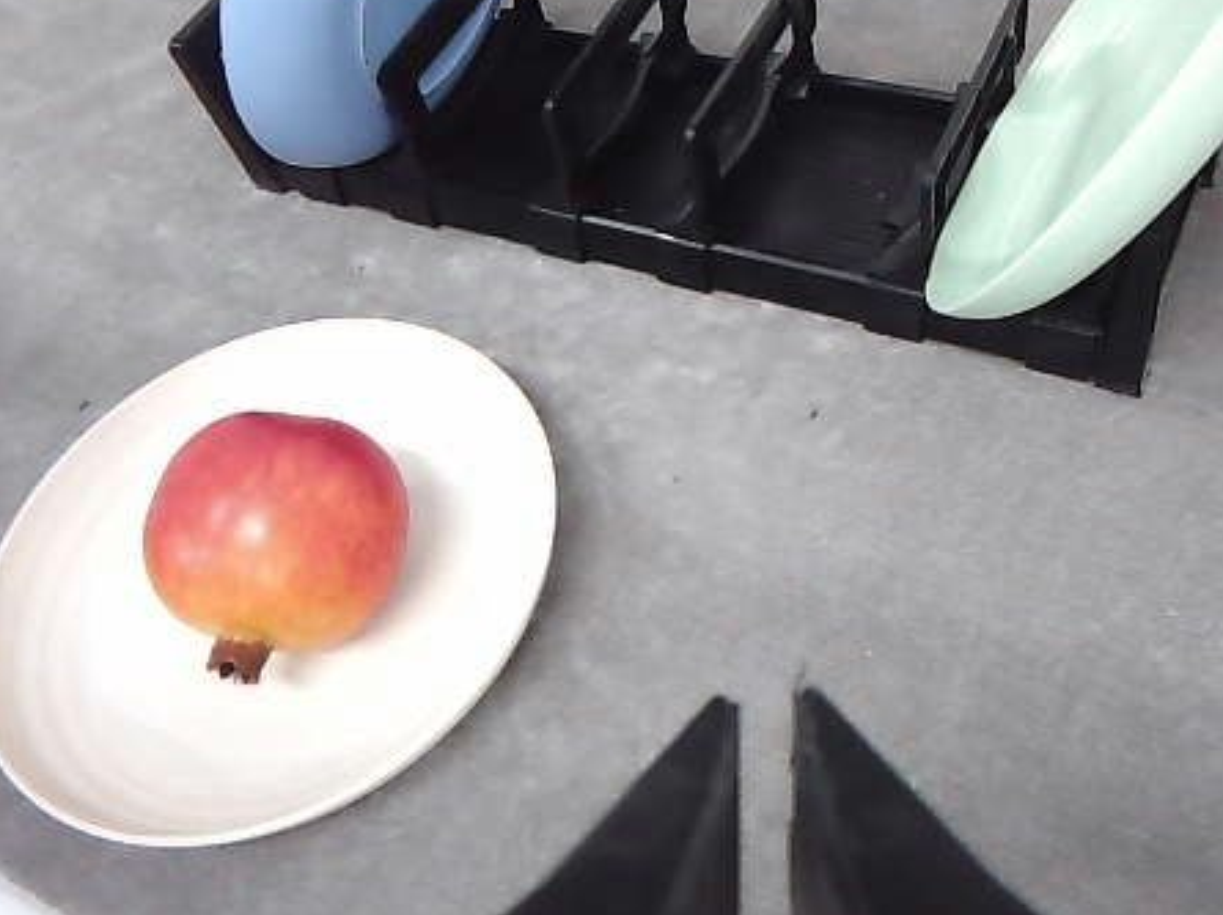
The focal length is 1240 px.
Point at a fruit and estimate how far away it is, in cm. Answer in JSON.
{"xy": [278, 517], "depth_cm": 37.2}
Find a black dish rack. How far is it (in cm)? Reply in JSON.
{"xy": [759, 174], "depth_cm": 51.4}
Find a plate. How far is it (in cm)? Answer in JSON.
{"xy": [108, 718], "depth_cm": 40.8}
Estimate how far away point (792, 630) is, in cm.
40.1
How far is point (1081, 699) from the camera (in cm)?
37.4
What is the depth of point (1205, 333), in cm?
44.3
